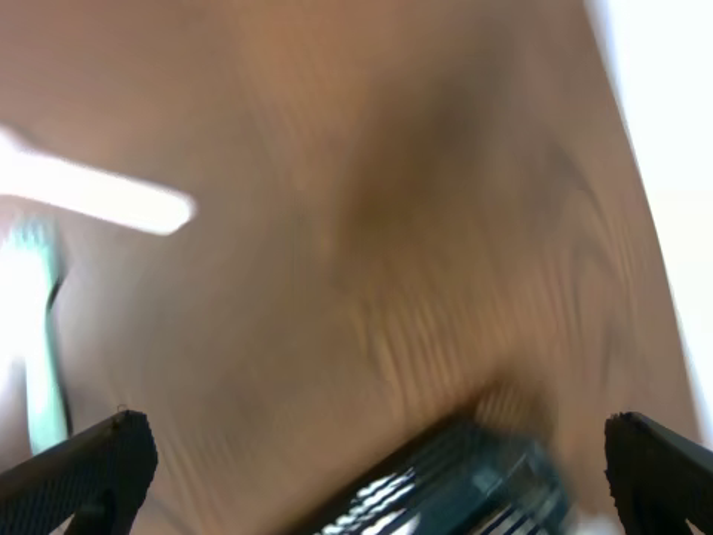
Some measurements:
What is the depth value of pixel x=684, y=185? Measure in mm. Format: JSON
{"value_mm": 462}

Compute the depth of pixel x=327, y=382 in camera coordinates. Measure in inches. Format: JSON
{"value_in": 15.9}

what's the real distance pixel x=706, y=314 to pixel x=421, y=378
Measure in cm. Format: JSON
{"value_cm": 33.3}

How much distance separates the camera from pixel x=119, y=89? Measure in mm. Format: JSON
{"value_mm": 330}

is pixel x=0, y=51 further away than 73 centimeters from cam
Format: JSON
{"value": false}

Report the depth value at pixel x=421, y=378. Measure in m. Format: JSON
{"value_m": 0.434}

